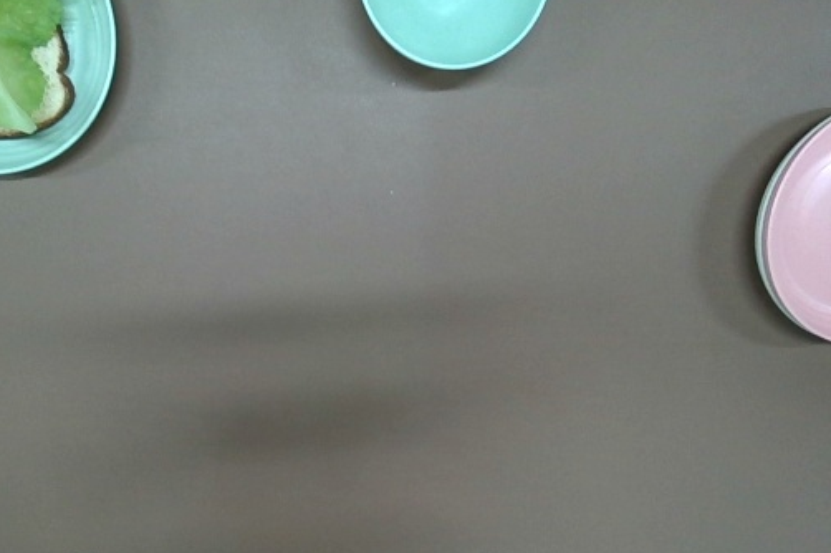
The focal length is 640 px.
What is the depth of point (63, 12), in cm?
47.0
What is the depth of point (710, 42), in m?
0.50
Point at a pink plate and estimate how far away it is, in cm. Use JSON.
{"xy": [808, 226], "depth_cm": 52.4}
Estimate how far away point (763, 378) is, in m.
0.56
